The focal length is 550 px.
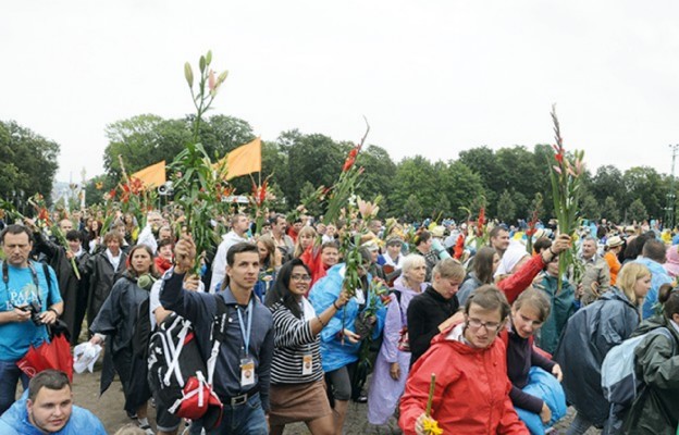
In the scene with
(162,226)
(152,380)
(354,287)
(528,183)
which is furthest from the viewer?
(528,183)

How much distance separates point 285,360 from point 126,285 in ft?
7.18

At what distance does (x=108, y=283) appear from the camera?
7668 millimetres

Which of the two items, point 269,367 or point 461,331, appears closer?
point 461,331

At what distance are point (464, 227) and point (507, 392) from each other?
37.8 feet

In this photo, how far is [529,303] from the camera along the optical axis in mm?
3391

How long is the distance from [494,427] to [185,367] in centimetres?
180

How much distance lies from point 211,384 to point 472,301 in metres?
1.65

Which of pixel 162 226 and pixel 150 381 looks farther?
pixel 162 226

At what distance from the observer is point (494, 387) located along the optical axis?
2.85m

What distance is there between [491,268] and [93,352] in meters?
3.69

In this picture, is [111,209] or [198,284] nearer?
[198,284]

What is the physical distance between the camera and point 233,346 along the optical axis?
3.47 m

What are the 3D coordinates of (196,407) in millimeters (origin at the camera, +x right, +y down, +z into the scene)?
(-804, 1068, 3107)

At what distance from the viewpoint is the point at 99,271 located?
7688 millimetres

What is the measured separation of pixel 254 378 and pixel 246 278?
655 mm

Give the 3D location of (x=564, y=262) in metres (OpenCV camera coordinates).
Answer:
(1.62, 0.32, 3.97)

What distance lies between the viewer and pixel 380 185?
75.8 m

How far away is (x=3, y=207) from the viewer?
5.24 m

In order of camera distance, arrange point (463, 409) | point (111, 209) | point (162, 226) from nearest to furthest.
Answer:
point (463, 409) < point (162, 226) < point (111, 209)

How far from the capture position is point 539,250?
22.5 feet

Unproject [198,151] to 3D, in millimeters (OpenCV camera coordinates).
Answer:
(-796, -372, 3121)

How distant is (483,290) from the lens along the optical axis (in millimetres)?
2850
